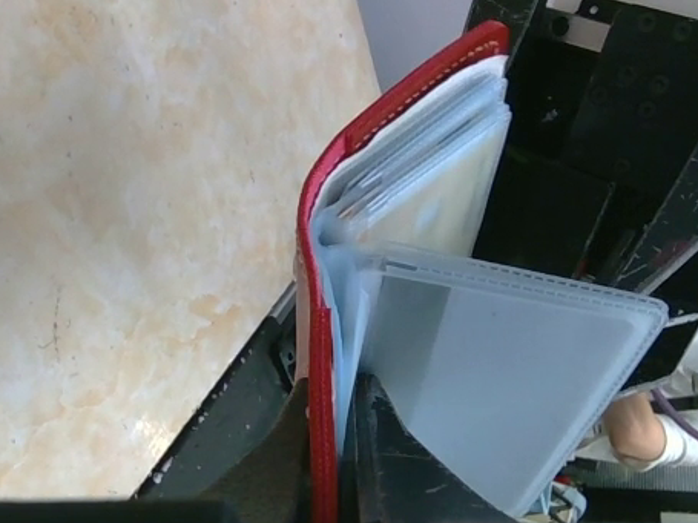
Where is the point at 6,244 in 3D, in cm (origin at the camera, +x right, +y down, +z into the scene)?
(-14.3, -0.7, 27.6)

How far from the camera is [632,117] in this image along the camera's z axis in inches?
7.93

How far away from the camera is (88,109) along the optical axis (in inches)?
12.84

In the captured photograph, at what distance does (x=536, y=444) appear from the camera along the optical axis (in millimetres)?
149

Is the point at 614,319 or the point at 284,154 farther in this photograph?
the point at 284,154

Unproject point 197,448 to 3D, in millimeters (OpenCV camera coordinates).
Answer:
(-87, 108, 373)

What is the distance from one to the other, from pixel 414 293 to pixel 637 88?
0.374 ft

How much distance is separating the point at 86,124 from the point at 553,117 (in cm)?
22.1

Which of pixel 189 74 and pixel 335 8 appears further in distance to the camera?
pixel 335 8

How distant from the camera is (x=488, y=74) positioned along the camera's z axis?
0.523 feet

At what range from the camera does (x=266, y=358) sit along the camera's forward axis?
17.79 inches

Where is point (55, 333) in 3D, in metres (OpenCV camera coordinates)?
(-0.132, 0.032, 0.294)

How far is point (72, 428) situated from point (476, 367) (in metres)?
0.225

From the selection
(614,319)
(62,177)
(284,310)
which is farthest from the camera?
(284,310)

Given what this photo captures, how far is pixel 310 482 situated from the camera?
3.60 inches

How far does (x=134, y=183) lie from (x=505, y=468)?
0.864 feet

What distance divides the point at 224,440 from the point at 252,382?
1.88 inches

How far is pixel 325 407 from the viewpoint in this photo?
0.100 meters

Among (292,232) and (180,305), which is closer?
(180,305)

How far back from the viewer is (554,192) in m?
0.216

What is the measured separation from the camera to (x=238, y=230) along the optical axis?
43.5 centimetres

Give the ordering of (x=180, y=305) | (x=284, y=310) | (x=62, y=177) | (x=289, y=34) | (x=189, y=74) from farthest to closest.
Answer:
1. (x=289, y=34)
2. (x=284, y=310)
3. (x=189, y=74)
4. (x=180, y=305)
5. (x=62, y=177)
